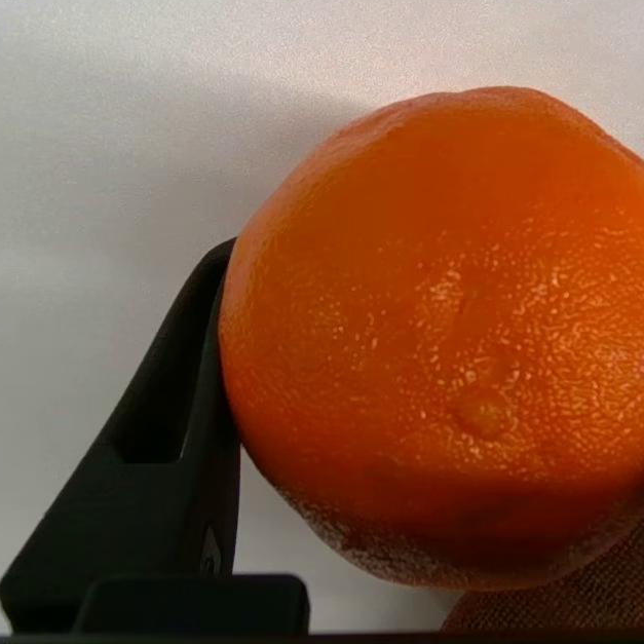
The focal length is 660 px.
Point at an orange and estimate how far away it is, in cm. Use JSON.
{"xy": [472, 306], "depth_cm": 7.3}
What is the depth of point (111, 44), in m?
0.129
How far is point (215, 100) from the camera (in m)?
0.133
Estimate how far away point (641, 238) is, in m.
0.078
